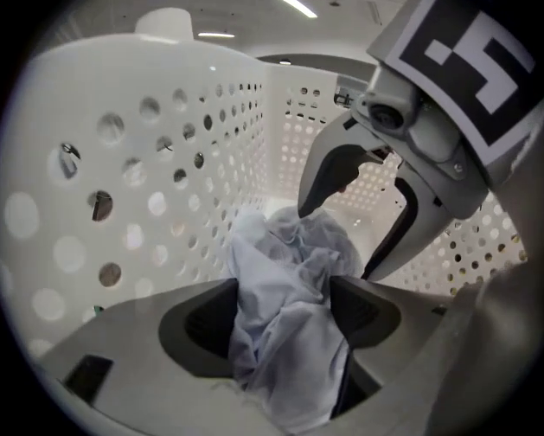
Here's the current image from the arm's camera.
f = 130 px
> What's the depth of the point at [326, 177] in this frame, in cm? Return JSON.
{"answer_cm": 11.4}
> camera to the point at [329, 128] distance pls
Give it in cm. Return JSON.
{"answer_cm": 9.4}
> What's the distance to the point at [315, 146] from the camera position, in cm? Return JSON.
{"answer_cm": 11.0}
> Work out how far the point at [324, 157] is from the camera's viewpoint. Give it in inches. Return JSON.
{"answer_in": 4.0}
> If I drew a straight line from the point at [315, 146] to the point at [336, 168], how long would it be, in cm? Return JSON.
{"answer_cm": 2.9}
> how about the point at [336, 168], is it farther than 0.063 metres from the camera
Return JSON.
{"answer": true}
